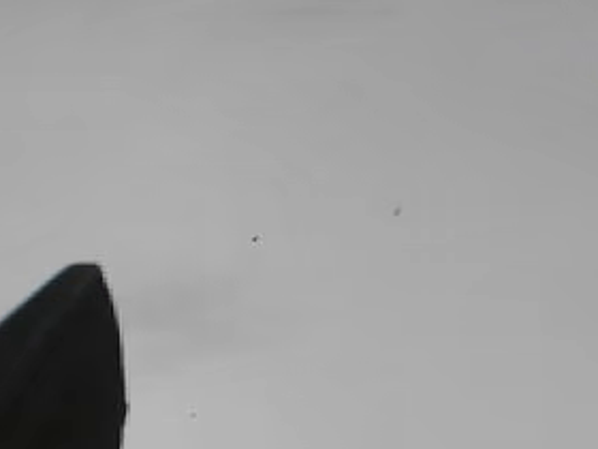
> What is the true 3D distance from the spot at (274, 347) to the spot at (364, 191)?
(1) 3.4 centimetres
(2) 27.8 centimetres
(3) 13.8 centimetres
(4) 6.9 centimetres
(4) 6.9 centimetres
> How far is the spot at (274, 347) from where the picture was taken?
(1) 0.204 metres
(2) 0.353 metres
(2) 0.353 metres
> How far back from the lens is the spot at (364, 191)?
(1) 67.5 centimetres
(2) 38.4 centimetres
(2) 38.4 centimetres
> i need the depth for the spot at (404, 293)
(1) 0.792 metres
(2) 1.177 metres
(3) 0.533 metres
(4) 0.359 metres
(4) 0.359 metres
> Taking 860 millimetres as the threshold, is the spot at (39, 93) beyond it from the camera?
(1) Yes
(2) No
(2) No
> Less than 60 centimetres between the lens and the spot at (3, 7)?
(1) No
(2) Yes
(2) Yes
